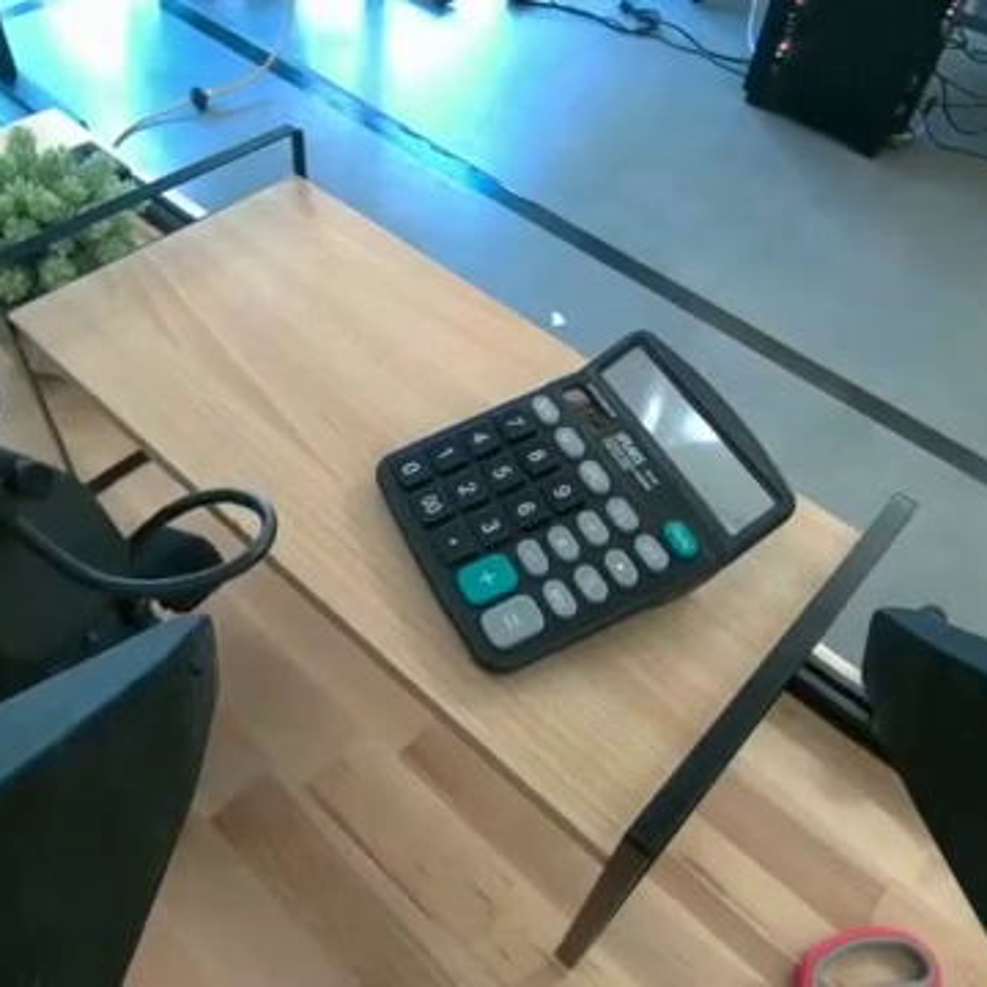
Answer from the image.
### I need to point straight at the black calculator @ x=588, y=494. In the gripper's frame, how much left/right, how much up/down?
right: 40 millimeters, down: 79 millimeters

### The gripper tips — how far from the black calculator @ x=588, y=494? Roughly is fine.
280 millimeters

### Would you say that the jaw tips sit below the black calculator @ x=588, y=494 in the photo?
yes

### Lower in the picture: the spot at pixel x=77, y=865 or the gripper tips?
the spot at pixel x=77, y=865

